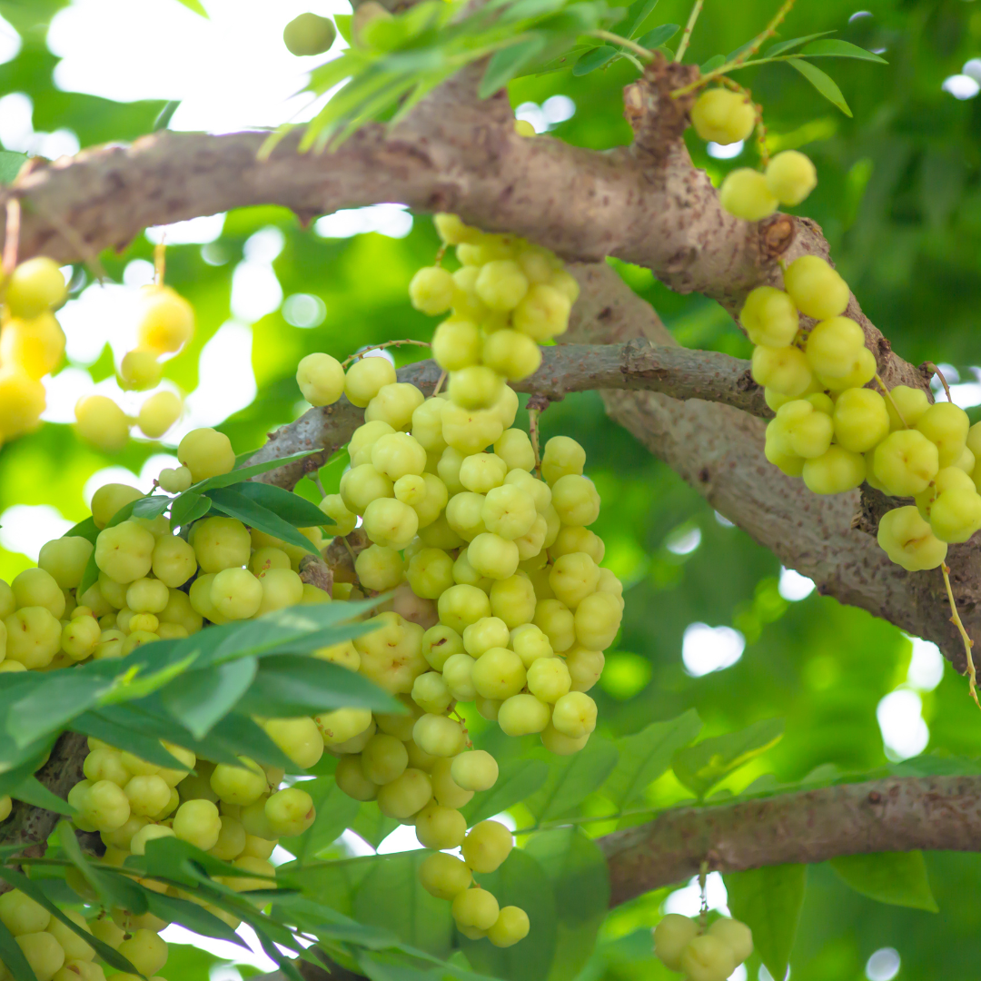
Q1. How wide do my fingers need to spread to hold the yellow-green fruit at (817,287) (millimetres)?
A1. 23

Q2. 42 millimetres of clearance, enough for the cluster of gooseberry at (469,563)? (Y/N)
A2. N

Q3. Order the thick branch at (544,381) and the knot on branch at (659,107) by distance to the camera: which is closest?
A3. knot on branch

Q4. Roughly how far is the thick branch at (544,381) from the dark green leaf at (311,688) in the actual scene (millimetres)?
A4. 233

